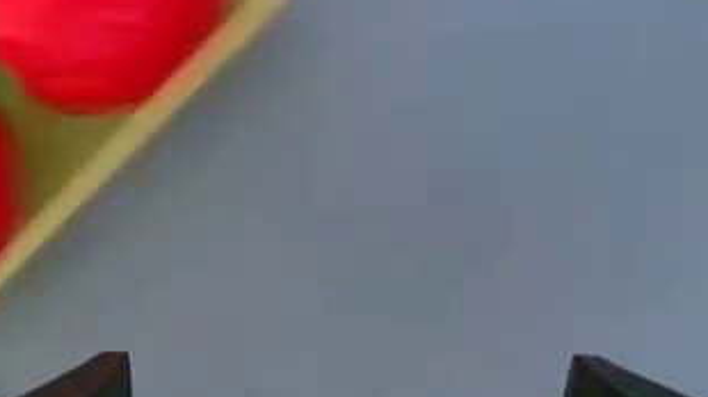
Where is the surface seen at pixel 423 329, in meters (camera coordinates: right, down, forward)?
(0.022, 0.042, 0.237)

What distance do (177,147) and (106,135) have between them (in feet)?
0.092

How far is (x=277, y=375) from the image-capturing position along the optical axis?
9.52 inches

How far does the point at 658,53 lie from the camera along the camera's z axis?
22.2cm

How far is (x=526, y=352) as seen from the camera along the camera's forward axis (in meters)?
0.236

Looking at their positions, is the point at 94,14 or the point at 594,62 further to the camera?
the point at 594,62

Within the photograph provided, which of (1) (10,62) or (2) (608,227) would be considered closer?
(1) (10,62)

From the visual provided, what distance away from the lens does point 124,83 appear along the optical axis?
17.9 centimetres

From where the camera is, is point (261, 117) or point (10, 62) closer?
point (10, 62)

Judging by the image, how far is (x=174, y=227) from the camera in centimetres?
23.7

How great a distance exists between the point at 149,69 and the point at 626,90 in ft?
0.445

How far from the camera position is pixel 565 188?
0.229 m

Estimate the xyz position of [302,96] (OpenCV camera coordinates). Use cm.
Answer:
(-1.6, -3.1, 22.9)

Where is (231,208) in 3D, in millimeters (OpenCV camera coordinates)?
(-39, 3, 235)

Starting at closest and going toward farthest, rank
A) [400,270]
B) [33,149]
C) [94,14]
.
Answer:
[94,14]
[33,149]
[400,270]

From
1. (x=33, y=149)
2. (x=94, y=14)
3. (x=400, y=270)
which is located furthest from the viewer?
(x=400, y=270)

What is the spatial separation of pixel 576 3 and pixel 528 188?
2.13 inches

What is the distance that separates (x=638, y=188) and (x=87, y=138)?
16.2 cm

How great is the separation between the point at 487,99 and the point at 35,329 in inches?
6.61

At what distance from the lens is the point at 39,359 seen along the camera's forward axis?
0.246 m

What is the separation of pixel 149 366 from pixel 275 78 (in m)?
0.105

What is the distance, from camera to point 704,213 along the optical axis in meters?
0.228

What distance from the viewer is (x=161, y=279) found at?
0.787 ft
